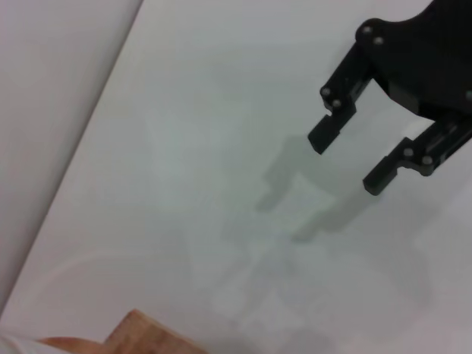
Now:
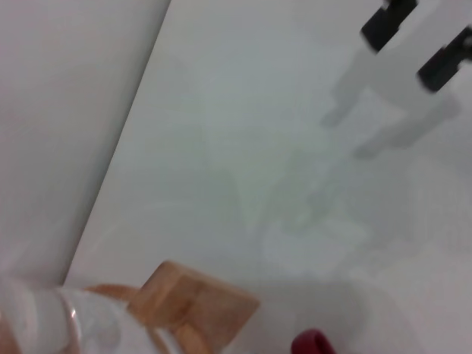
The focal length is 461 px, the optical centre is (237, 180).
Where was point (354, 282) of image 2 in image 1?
[302, 332]
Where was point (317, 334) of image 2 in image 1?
out of view
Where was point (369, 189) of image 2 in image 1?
[316, 241]
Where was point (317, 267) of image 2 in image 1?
[267, 317]
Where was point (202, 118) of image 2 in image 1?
[153, 164]
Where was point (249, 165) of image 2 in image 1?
[200, 213]
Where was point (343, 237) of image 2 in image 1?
[292, 287]
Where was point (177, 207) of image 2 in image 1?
[125, 254]
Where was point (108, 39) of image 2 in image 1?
[60, 80]
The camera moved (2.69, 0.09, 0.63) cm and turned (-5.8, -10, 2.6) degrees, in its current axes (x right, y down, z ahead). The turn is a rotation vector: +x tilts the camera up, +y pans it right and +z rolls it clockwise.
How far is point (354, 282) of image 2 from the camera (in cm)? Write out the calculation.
In image 1: (302, 332)
Lens distortion: small
With the camera's turn undone = (302, 332) rotated by (5.8, 10, -2.6) degrees = (390, 282)
Parallax in x = 390 - 354 = 36 px
Pixels from centre = 390 - 237 = 153 px
Depth = (focal length * move right - pixels from centre * move ahead) / parallax = (461 * 2.69 - 153 * 0.63) / 36 = (1240.09 - 96.39) / 36 = 1143.7 / 36 = 31.8 cm
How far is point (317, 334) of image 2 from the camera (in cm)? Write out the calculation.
In image 1: out of view, so can't triangulate
Depth by eye: about 27.0 cm
